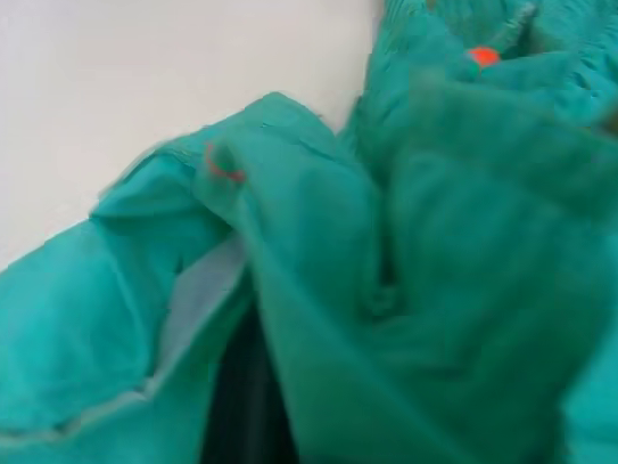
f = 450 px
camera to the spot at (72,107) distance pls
0.237m

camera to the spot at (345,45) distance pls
0.235m

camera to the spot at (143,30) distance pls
0.262m

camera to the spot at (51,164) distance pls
0.218m

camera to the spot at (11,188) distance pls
0.213m

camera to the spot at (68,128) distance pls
0.229m

